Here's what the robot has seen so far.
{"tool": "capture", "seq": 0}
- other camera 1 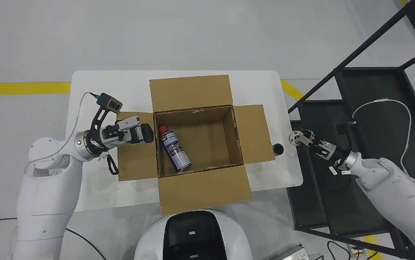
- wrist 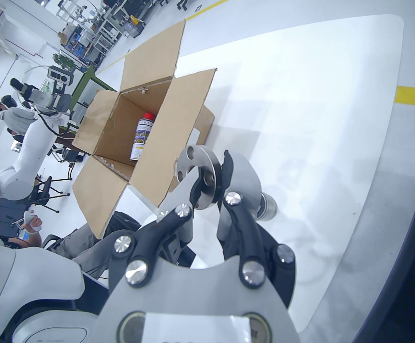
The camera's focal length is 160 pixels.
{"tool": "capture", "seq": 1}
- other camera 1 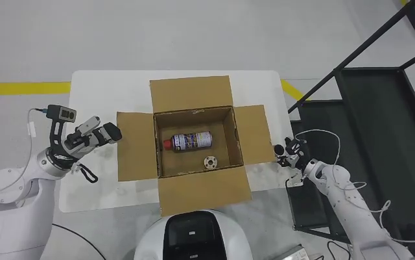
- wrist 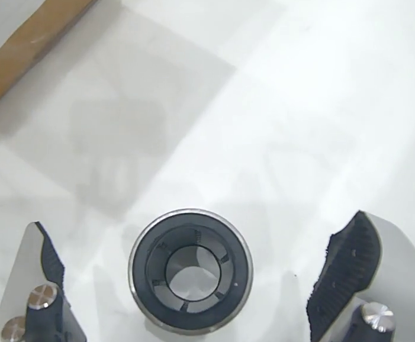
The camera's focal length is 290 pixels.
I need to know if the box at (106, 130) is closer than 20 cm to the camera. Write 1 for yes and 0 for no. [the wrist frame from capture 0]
0
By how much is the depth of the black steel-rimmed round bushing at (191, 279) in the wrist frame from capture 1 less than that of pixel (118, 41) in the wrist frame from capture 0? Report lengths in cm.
478.4 cm
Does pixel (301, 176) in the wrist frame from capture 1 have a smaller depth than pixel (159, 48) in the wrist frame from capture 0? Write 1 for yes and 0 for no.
1
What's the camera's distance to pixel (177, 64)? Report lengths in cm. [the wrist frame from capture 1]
23.4 cm
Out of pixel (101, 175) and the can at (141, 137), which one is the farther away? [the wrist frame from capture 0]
the can at (141, 137)
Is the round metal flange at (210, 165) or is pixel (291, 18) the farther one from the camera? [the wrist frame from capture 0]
pixel (291, 18)
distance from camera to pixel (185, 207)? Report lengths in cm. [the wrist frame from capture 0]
9.0 cm
